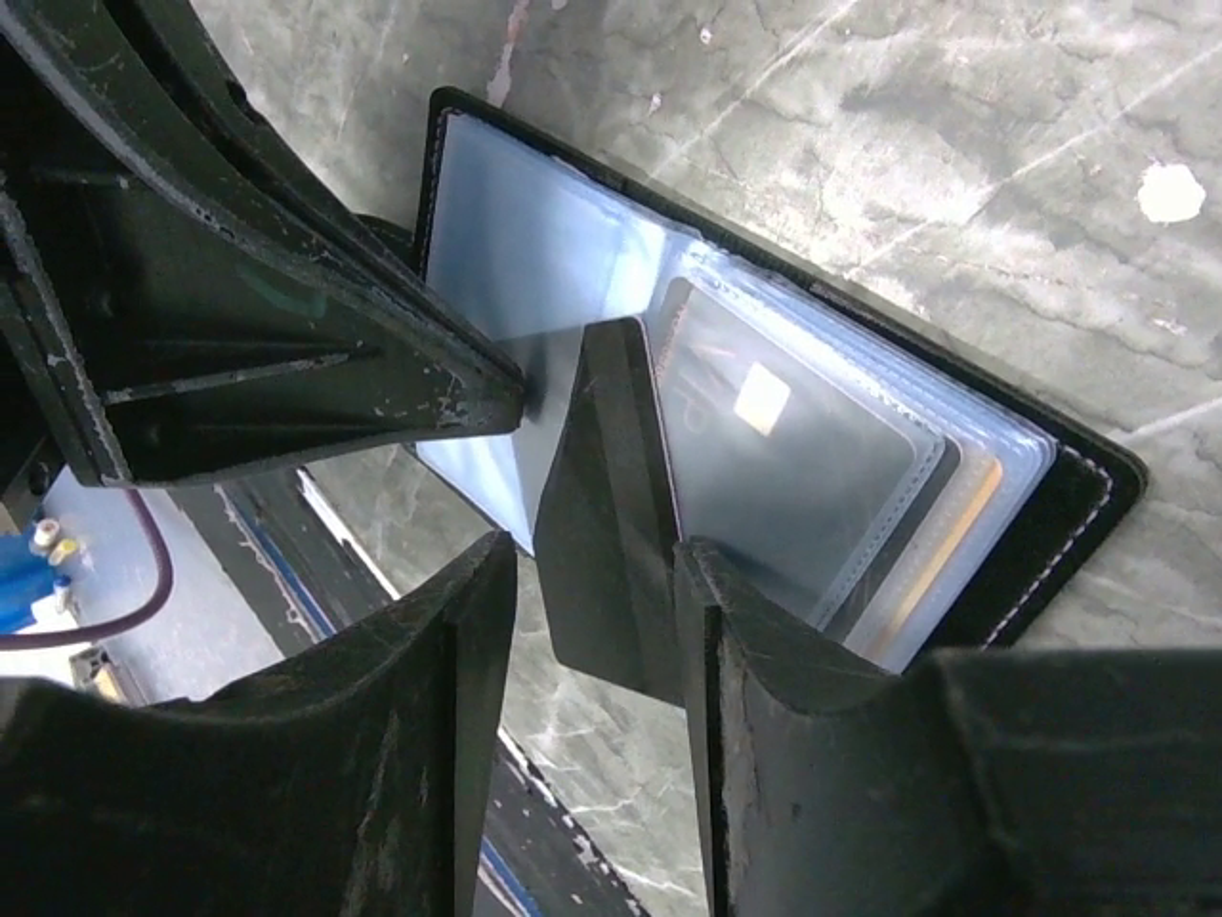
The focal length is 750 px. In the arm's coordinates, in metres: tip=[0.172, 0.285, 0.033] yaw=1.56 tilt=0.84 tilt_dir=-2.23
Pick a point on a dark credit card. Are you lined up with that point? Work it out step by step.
Dark credit card: pixel (610, 478)
Going straight down, the gripper lands at: (653, 513)
Offset right in the picture ≈ -0.013 m
Offset up in the picture ≈ 0.004 m
Picture right, in the arm's axes = (cos(yaw), sin(yaw)) = (cos(1.56), sin(1.56)) = (0.011, 1.000)
Picture up, in the arm's axes = (-sin(yaw), cos(yaw)) = (-1.000, 0.011)
Move = offset right * picture right + offset up * picture up = -0.013 * (0.011, 1.000) + 0.004 * (-1.000, 0.011) = (-0.004, -0.013) m
Goal = tip + move = (0.172, 0.285) + (-0.004, -0.013) = (0.168, 0.272) m
Distance to move = sqrt((-0.004)^2 + (-0.013)^2) = 0.014 m
Lined up (within 0.02 m)? 0.014 < 0.02, so yes
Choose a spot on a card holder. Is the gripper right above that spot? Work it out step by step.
Card holder: pixel (1093, 499)
Going straight down, the gripper lands at: (653, 513)
Offset right in the picture ≈ 0.076 m
Offset up in the picture ≈ 0.027 m
Picture right, in the arm's axes = (cos(yaw), sin(yaw)) = (cos(1.56), sin(1.56)) = (0.011, 1.000)
Picture up, in the arm's axes = (-sin(yaw), cos(yaw)) = (-1.000, 0.011)
Move = offset right * picture right + offset up * picture up = 0.076 * (0.011, 1.000) + 0.027 * (-1.000, 0.011) = (-0.026, 0.076) m
Goal = tip + move = (0.172, 0.285) + (-0.026, 0.076) = (0.146, 0.361) m
Distance to move = sqrt((-0.026)^2 + 0.076^2) = 0.080 m
Lined up (within 0.02 m)? 0.080 >= 0.02, so no
